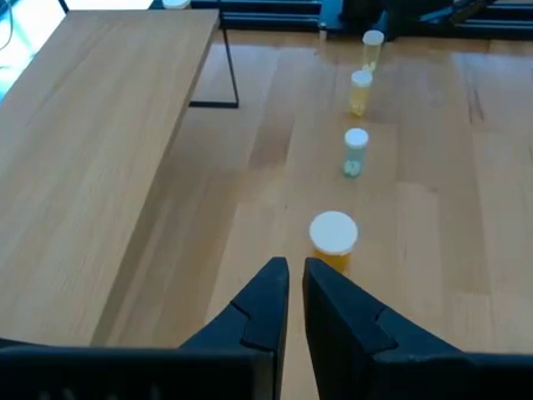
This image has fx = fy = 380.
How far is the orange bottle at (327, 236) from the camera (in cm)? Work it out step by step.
Physical span ≈ 4.3 cm
Opposite edges: (310, 230), (353, 246)
Span in pixels = sqrt((353 - 310)^2 + (246 - 230)^2) = 46 px
Depth = focal length * physical span / span in pixels = 380 * 4.3 / 46 = 35.5 cm
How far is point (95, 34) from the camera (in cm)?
44.1
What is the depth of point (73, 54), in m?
0.42
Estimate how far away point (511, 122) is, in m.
0.50
